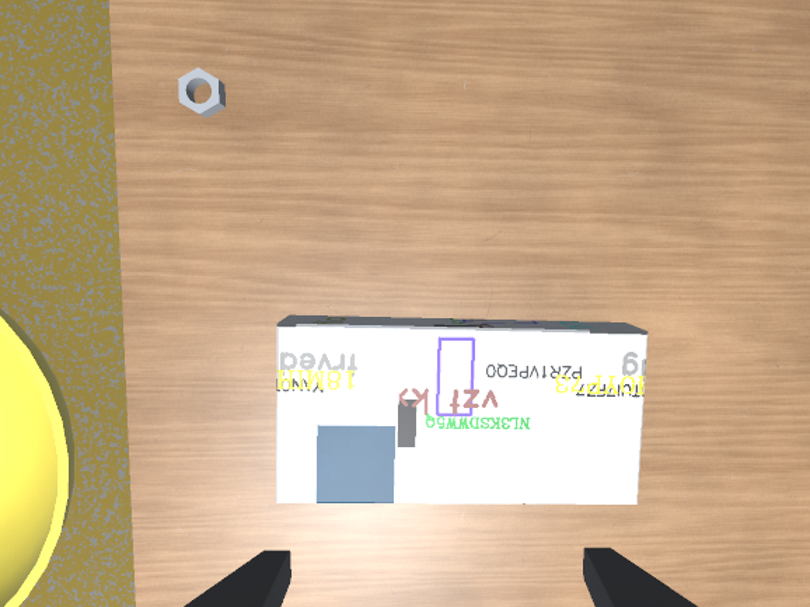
Q1. In the picture from the camera on the wrist, what's the up/down difference between the nut and the gripper's direction line?
Options: up: 0.115 metres | down: 0.115 metres
A1. up: 0.115 metres

Q2. Determine which is closer to the fingertips between the point at 342,302 and the box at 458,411.
Options: the box | the point at 342,302
A2. the box

Q3. The distance from the gripper fingertips to the point at 400,251 is what?
Options: 0.226 metres | 0.106 metres
A3. 0.106 metres

Q4. Would the gripper have to move left or right to meet the nut?
Options: left | right
A4. left

Q5. Along the gripper's pointing direction, would the nut lie beyond a 0.1 metres advance?
Options: No | Yes
A5. No

